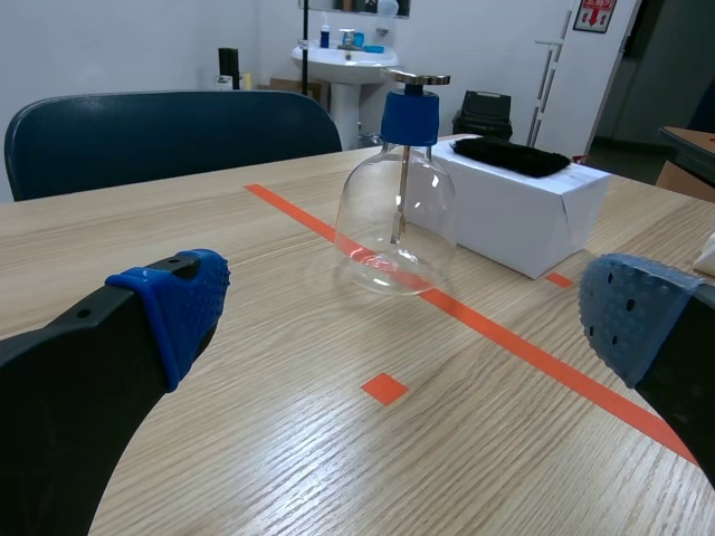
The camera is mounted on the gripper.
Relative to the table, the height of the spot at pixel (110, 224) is 0.000 meters.
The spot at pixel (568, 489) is 0.000 meters above the table.
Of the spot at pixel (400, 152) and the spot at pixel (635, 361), the spot at pixel (400, 152) is lower.
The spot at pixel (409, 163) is 0.096 meters above the table.
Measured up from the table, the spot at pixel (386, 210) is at 0.066 meters.
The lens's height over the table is 0.179 meters.
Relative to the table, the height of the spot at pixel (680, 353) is 0.133 meters.
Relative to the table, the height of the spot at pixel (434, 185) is 0.083 meters.
